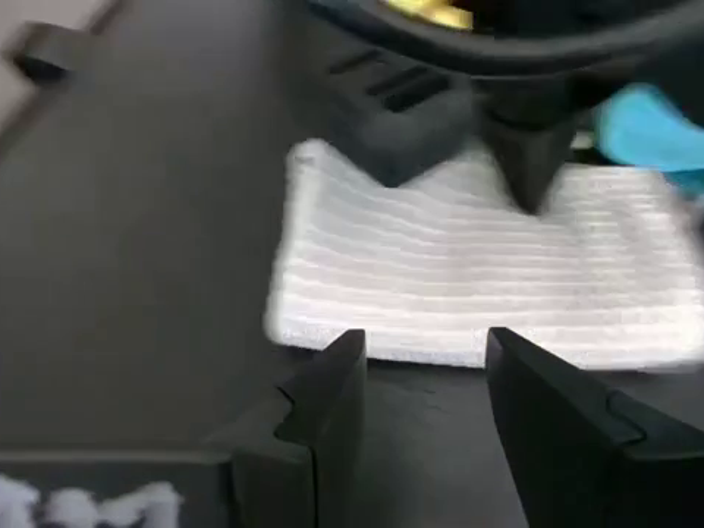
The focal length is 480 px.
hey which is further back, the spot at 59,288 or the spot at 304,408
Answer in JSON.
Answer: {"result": "spot at 59,288"}
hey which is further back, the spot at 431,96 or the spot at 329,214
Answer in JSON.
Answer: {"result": "spot at 329,214"}
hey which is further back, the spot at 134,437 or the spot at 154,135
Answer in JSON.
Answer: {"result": "spot at 154,135"}
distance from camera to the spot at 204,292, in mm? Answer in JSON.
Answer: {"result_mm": 214}
